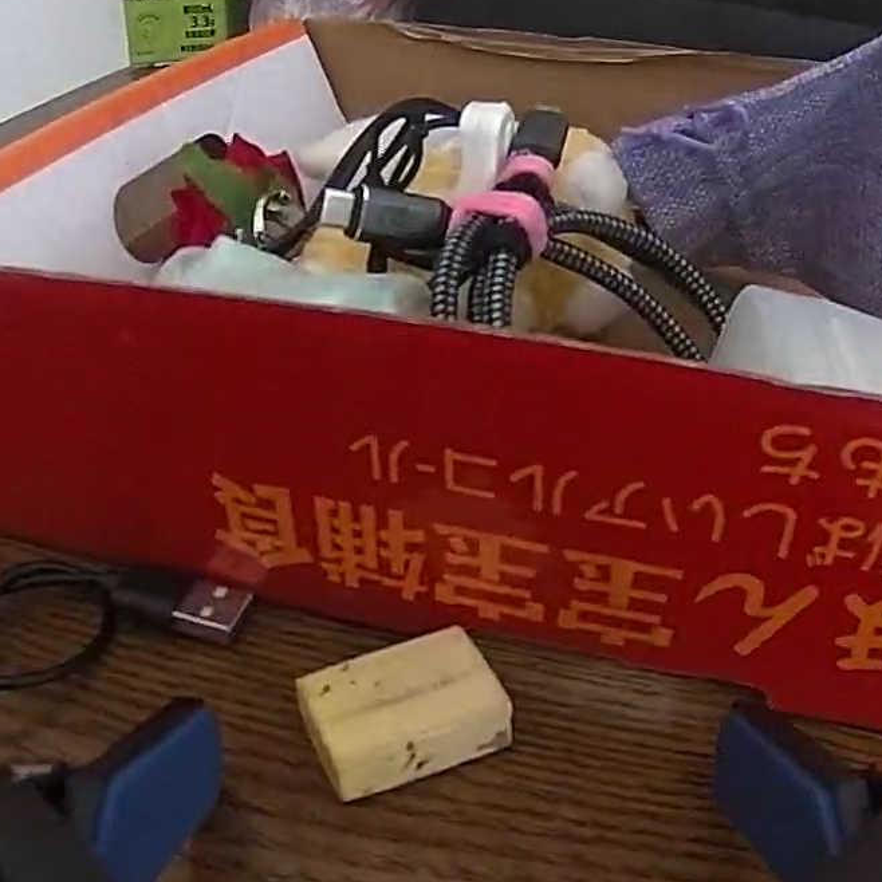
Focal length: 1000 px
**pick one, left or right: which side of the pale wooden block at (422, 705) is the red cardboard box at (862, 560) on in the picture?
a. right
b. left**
a. right

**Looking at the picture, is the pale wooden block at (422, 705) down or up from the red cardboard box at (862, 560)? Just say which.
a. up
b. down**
b. down

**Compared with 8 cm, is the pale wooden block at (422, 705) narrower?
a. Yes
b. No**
a. Yes

